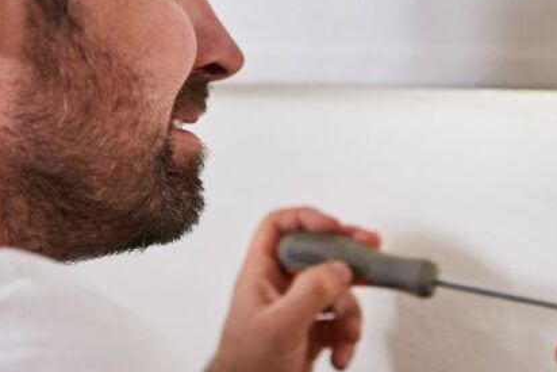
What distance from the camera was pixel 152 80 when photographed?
28.5 inches

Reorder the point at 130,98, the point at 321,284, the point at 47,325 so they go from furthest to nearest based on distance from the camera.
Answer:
the point at 321,284 > the point at 130,98 > the point at 47,325

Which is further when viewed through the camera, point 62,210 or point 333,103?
point 333,103

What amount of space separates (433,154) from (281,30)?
0.48ft

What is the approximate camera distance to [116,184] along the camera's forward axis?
2.43 ft

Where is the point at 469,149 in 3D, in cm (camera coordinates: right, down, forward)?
(14, -3, 96)

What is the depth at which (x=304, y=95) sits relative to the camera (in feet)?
3.36

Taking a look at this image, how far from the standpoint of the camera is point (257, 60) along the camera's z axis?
0.99 meters

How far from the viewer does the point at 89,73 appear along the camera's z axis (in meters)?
0.70

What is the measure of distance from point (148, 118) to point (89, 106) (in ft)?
0.14

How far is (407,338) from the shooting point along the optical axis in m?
1.02

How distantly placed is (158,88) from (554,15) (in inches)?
11.3

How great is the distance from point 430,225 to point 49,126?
0.38m

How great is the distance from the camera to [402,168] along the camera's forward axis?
996 mm

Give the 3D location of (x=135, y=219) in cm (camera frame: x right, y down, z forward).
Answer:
(-8, 2, 76)

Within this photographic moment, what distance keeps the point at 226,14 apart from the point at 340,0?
0.10 metres

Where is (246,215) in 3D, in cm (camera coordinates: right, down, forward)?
(-3, 2, 107)

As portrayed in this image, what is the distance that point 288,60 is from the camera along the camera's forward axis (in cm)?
97

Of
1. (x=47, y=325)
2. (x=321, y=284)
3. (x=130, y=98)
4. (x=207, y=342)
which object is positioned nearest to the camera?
(x=47, y=325)

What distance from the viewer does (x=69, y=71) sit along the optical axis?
2.25 ft

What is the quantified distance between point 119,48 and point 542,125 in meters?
0.36

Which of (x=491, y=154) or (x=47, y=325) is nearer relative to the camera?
(x=47, y=325)

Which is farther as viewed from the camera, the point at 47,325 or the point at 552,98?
the point at 552,98
